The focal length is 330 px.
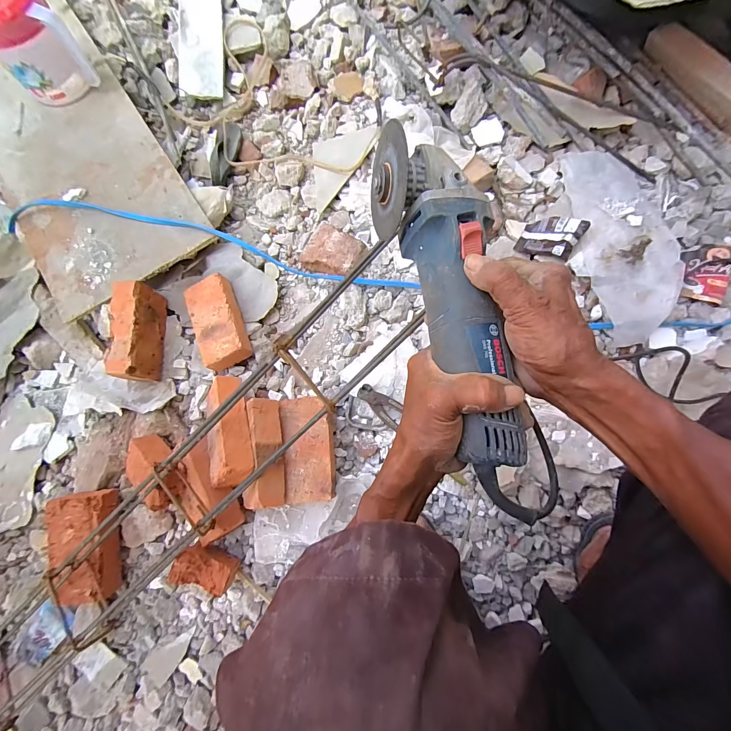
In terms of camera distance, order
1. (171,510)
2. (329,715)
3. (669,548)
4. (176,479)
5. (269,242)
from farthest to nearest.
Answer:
(269,242) > (171,510) > (176,479) > (669,548) > (329,715)

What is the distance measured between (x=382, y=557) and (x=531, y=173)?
2.287 ft

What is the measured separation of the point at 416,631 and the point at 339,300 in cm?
53.5

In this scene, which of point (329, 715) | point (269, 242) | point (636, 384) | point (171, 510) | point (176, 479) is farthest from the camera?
point (269, 242)

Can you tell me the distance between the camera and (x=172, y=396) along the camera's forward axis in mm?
591

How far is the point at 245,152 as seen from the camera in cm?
66.9

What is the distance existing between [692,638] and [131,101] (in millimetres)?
1094

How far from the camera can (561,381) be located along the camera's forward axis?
0.760 ft

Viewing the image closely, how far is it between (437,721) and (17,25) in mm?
997

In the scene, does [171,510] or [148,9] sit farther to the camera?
[148,9]

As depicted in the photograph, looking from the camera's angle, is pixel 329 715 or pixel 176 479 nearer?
pixel 329 715

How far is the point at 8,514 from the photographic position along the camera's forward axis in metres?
0.586

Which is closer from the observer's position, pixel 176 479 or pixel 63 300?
pixel 176 479

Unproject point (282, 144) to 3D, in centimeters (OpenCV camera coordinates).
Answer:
(-16.8, -44.8, 67.6)

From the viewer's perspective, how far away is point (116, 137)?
0.641 m

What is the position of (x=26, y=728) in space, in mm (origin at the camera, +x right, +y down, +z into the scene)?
(-550, 590, 541)

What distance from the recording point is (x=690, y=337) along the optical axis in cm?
54.2

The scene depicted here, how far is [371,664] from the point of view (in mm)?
115

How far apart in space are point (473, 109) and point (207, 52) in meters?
0.564

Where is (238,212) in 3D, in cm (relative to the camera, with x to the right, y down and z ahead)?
(-24.9, -30.2, 65.5)

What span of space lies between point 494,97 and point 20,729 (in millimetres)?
1357

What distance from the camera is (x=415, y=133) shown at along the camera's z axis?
0.629 metres

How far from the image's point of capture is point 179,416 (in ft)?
1.944
